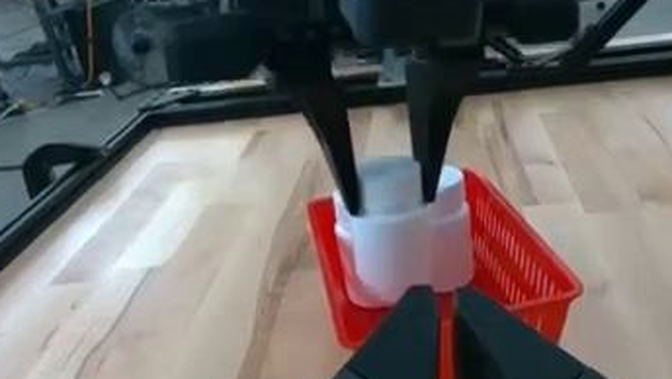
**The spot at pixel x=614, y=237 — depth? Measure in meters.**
0.419

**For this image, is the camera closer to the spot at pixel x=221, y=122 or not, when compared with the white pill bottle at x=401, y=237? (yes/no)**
no

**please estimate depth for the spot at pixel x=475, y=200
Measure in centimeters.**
40.0

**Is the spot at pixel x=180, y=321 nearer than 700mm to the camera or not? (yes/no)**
yes

